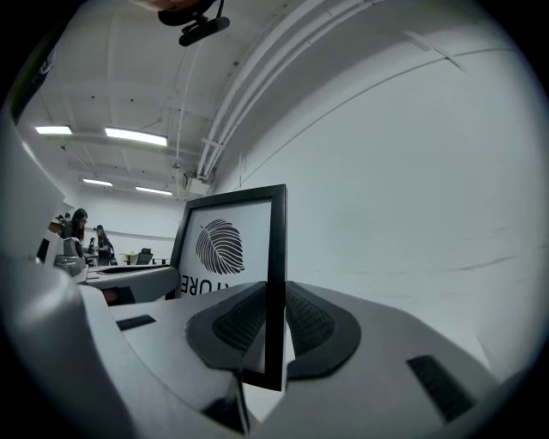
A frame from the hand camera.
<question>Which is closest to the camera between the spot at pixel (x=182, y=156) and the spot at pixel (x=356, y=284)? Format: JSON</question>
<answer>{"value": "spot at pixel (x=356, y=284)"}</answer>
<question>The spot at pixel (x=253, y=142) closer than 400 centimeters to the lens? Format: JSON</question>
<answer>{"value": true}</answer>
<question>depth of the spot at pixel (x=309, y=243)
(Unit: cm) Format: JSON</question>
<answer>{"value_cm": 84.3}</answer>
<question>Distance from camera: which is greater, the spot at pixel (x=173, y=213) or the spot at pixel (x=194, y=230)? Format: JSON</question>
<answer>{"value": "spot at pixel (x=173, y=213)"}</answer>
<question>Does the spot at pixel (x=359, y=274) lie beyond 90 centimeters of the camera? Format: JSON</question>
<answer>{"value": false}</answer>
